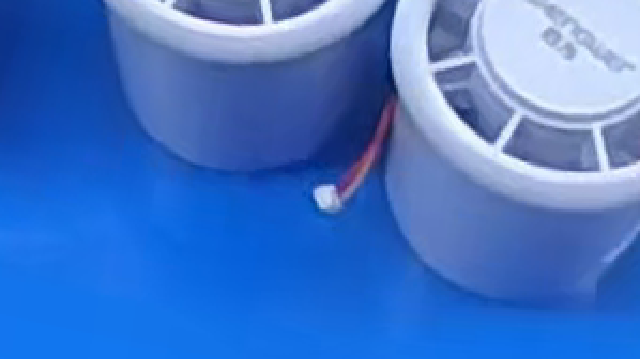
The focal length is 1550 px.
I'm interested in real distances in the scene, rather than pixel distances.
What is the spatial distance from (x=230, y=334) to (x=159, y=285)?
1.8 centimetres

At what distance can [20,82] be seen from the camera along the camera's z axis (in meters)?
0.31

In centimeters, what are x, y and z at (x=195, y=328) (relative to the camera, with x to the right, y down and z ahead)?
(-2.4, 2.9, 30.1)

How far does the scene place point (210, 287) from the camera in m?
0.30

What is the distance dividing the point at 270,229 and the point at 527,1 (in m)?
0.07

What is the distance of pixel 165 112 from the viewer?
301 mm

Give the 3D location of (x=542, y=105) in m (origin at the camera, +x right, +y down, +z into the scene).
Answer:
(0.036, -0.012, 0.253)

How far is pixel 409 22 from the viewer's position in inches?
10.23

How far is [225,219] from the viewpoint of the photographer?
30.7 cm

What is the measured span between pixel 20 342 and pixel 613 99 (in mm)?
125

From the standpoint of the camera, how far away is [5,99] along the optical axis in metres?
0.31

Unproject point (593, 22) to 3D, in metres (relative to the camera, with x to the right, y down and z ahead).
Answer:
(0.045, -0.026, 0.256)

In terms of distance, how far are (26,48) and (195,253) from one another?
0.179ft

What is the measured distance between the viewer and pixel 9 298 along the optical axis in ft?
1.00

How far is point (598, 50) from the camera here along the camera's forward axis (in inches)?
10.02

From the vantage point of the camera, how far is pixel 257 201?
1.008 ft
